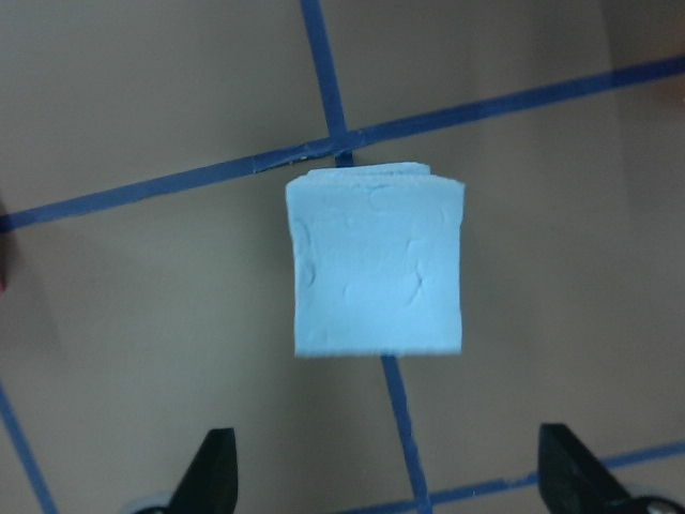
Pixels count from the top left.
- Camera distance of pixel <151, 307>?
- ~30.5 cm
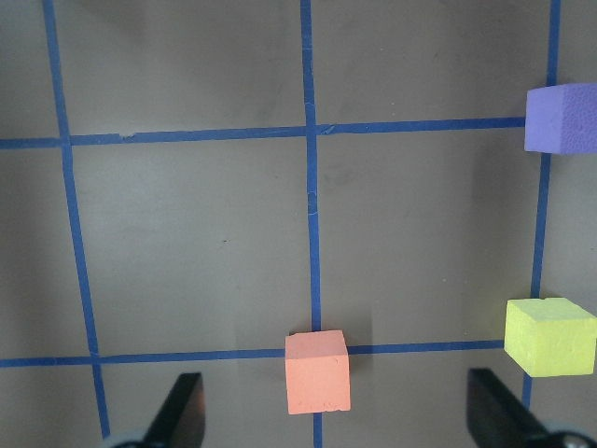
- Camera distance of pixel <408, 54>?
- ~41.7 cm
